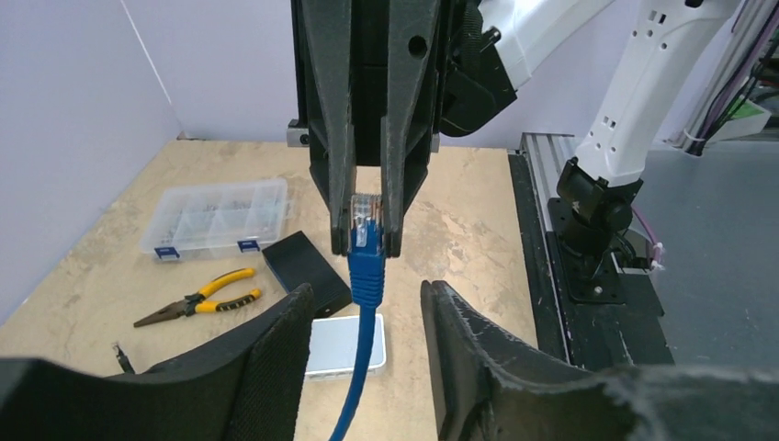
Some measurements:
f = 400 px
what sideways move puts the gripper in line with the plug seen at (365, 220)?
Maybe 0.003m left.
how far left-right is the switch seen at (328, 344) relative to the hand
0.071m left or so.
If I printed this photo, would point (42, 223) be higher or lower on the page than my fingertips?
In the photo, point (42, 223) appears higher than the fingertips.
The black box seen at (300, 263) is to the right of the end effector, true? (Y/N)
N.
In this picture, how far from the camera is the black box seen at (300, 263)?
Roughly 0.545m.
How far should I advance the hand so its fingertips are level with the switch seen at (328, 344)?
0.122m or so.
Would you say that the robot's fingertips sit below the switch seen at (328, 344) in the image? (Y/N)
N.
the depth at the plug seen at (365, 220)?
0.139m.
